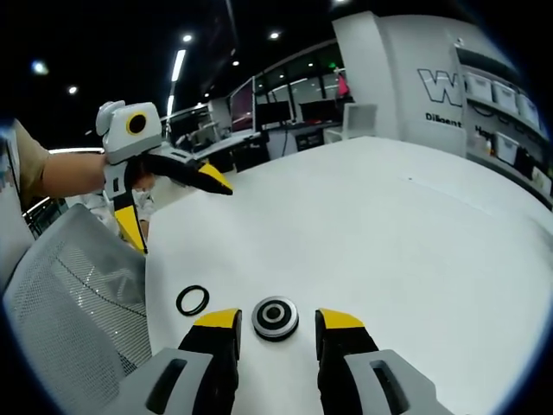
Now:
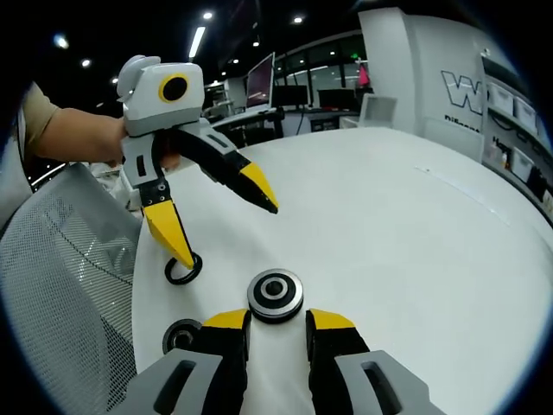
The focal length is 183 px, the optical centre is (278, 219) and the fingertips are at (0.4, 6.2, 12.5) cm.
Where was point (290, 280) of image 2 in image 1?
[286, 305]
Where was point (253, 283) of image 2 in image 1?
[256, 309]
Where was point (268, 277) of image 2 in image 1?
[267, 304]
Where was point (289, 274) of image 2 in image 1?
[285, 299]
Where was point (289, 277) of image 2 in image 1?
[284, 302]
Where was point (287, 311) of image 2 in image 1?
[285, 330]
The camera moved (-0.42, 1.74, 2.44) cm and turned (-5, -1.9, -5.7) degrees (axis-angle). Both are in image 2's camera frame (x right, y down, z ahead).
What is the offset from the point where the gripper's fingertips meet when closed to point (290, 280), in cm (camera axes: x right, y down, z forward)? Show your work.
Match in image 1: (286, 305)
Lens distortion: small
Corrected for the turn = (286, 305) rotated by (5, 1.9, 5.7) degrees = (284, 287)
Disparity in y = 287 - 280 = 7 px, too small to triangulate
Estimated depth ≈ 13.2 cm
Right of the camera ≈ 0.9 cm
Down from the camera ≈ 4.6 cm
From the fingertips = (right, down, depth) - fingertips = (0.9, 4.6, 13.2) - (0.4, 6.2, 12.5) = (0.5, -1.6, 0.7) cm
Between the fingers? maybe
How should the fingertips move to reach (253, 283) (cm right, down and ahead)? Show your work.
Match in image 1: (256, 309)
Lens distortion: small
Corrected for the turn = (256, 309) rotated by (5, 1.9, 5.7) degrees = (255, 287)
Disparity in y = 287 - 283 = 4 px, too small to triangulate
Estimated depth ≈ 13.5 cm
Right of the camera ≈ -1.9 cm
Down from the camera ≈ 4.9 cm
From the fingertips = (right, down, depth) - fingertips = (-1.9, 4.9, 13.5) - (0.4, 6.2, 12.5) = (-2.3, -1.3, 1.0) cm
Between the fingers? maybe
